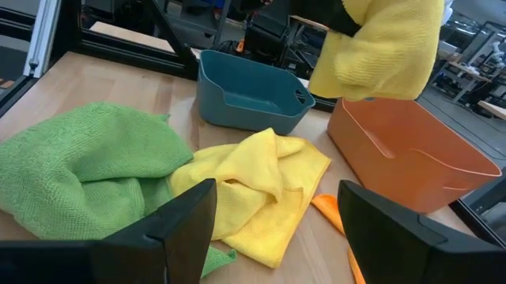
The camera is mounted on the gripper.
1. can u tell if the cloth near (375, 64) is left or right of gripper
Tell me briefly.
Right, I think.
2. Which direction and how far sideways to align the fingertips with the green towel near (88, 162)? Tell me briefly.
Close to 0.155 m left.
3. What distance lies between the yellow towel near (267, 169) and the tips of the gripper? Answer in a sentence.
Distance is 0.210 m.
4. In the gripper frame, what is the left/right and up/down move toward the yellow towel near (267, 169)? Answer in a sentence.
The sideways and vertical offset from the gripper's axis to the yellow towel near (267, 169) is 0.006 m right and 0.087 m down.
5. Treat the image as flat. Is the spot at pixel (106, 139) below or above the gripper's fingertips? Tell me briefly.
In the image, the spot at pixel (106, 139) is above the gripper's fingertips.
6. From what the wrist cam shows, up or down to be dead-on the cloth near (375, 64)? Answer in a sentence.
It has to go up to point at the cloth near (375, 64).
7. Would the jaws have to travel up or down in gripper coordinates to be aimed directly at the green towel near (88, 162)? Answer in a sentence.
For pointing at the green towel near (88, 162), the required vertical shift in gripper coordinates is down.
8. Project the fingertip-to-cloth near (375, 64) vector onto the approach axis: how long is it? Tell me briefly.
0.116 m from the fingertips.
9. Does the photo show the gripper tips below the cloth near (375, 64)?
Yes.
